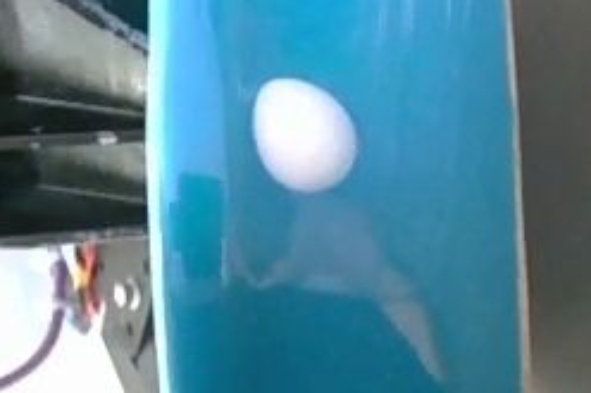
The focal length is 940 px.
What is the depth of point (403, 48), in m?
0.071
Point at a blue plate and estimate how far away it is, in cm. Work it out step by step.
Pixel: (339, 206)
Edge pixels: (155, 265), (519, 249)
Apparent size = √((519 - 155)² + (265 - 249)²) = 364 px
Actual size ≈ 2.8 cm
Distance from the camera = focal length × actual size / apparent size = 940 × 2.8 / 364 = 7.2 cm
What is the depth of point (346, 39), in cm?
6.9
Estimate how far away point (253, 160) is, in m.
0.067
